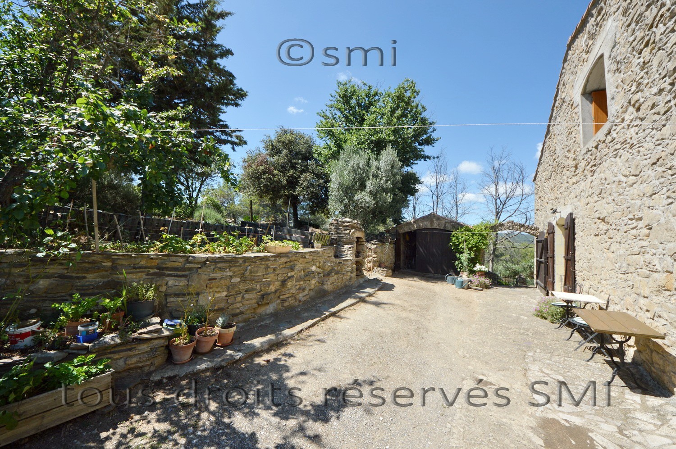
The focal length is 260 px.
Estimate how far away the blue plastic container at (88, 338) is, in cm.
261.5
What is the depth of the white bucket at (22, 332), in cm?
245.9
